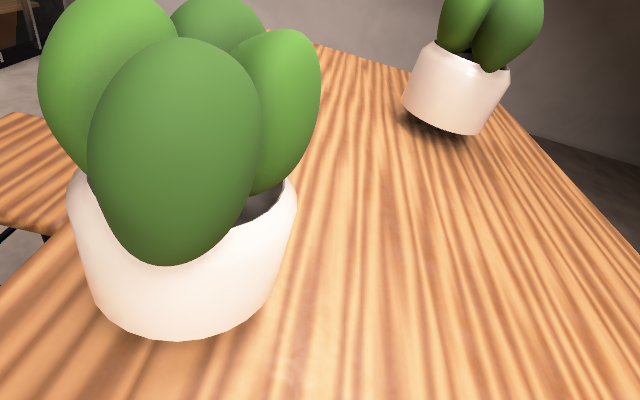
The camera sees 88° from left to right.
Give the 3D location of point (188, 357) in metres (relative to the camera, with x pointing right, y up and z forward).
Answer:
(-0.153, -0.183, 0.386)

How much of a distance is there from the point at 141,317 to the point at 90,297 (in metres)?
0.152

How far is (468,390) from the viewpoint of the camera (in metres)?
0.445

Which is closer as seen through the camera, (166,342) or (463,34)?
(166,342)

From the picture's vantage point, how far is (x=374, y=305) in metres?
0.511

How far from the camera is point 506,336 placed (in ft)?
1.746

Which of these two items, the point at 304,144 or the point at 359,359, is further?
the point at 359,359

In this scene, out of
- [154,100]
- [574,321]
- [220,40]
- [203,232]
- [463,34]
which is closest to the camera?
[154,100]

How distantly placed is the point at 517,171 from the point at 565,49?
336.6 cm

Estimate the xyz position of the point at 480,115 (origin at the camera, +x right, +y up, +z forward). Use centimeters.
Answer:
(46.9, 24.7, 97.1)

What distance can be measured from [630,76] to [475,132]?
393.2 cm

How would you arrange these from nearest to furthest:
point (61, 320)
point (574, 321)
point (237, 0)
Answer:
point (237, 0)
point (61, 320)
point (574, 321)

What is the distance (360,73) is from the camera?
141.3 centimetres

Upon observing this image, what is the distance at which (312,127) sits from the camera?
1.006 ft

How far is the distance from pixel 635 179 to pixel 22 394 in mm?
5151

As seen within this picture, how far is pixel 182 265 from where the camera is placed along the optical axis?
26.8 cm

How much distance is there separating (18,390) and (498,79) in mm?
1106

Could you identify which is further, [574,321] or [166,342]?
[574,321]

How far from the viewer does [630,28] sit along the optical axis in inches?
128.35

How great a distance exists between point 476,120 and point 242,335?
888mm

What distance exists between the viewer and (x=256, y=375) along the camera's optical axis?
39.0 cm

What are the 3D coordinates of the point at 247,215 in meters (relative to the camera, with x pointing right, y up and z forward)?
(-0.108, -0.023, 0.497)

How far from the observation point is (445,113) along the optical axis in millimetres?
965
